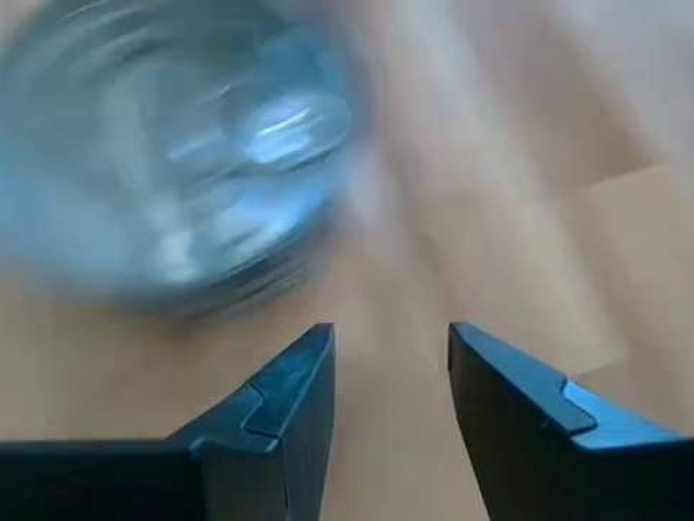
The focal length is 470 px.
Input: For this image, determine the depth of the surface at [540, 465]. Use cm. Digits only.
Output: 6.5
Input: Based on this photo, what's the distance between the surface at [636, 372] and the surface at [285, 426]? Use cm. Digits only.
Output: 10.5
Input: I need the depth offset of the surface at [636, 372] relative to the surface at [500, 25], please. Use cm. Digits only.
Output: -3.8
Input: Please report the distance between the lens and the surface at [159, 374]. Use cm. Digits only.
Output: 11.6
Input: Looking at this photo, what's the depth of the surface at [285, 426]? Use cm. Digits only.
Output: 6.1
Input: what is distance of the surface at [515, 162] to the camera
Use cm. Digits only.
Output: 14.3
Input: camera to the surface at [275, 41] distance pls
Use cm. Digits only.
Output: 15.2
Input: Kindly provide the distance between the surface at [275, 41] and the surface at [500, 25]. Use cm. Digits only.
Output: 7.7
